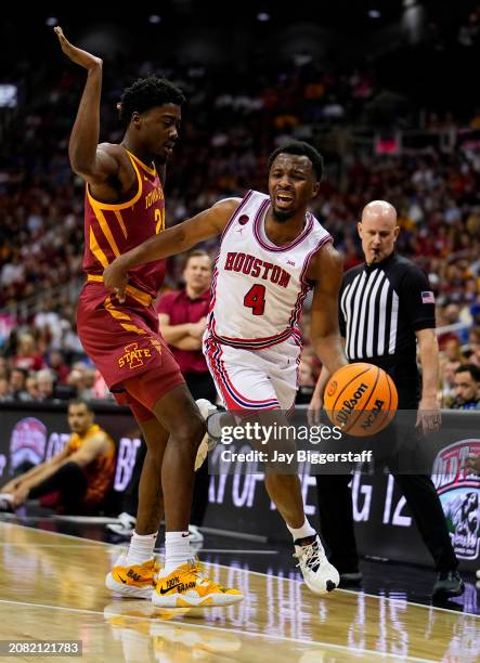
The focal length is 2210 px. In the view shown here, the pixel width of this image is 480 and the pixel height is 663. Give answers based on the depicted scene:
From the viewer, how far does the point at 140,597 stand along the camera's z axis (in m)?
10.4

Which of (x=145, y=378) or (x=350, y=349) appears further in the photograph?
(x=350, y=349)

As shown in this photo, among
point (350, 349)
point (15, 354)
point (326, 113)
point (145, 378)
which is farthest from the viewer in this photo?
point (326, 113)

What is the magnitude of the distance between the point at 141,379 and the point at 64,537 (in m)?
5.75

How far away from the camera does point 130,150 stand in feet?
34.7

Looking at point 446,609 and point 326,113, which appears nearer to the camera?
point 446,609

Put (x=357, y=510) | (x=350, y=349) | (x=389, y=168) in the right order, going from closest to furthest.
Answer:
(x=350, y=349)
(x=357, y=510)
(x=389, y=168)

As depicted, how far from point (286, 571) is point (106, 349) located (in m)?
3.14

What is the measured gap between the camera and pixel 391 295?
12.2 m

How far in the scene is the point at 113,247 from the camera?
10.3 metres

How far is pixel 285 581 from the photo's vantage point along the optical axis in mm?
12031

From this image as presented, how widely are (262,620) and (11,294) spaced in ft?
119

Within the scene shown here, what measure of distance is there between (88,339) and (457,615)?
215cm

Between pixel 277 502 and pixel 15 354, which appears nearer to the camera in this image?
pixel 277 502

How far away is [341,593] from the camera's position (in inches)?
448

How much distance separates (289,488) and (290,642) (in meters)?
1.50

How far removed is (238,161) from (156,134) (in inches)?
1614

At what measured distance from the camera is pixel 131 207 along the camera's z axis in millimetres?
10250

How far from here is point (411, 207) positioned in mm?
40187

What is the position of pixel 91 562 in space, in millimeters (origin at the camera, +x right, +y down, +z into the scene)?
(-861, 1342, 12805)

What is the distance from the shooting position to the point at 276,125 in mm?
53906

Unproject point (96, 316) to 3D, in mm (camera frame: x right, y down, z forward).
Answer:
(-666, -68, 10281)

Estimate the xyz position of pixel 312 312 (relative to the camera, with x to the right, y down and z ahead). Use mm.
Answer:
(327, -86, 9953)
